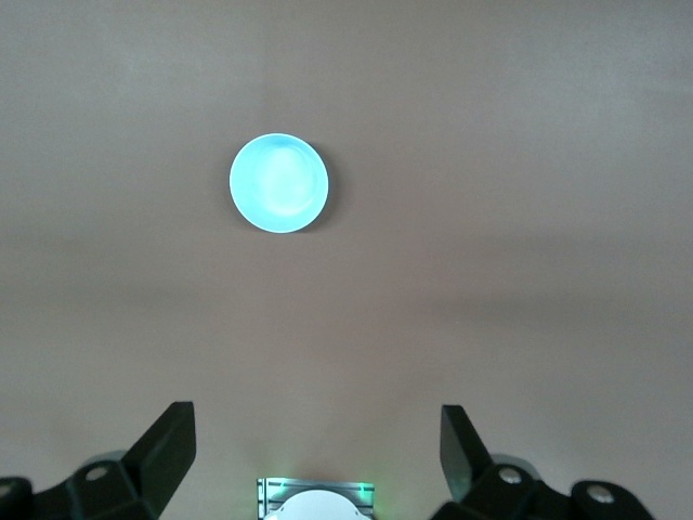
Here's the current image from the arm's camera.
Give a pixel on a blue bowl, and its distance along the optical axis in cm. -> (279, 182), 55.0 cm
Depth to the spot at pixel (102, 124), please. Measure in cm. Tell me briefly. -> Maybe 53.3 cm.
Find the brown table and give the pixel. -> (519, 218)
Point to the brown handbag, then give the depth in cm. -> This image doesn't seem to have a brown handbag in it.
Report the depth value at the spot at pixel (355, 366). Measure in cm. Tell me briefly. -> 62.9 cm, roughly.
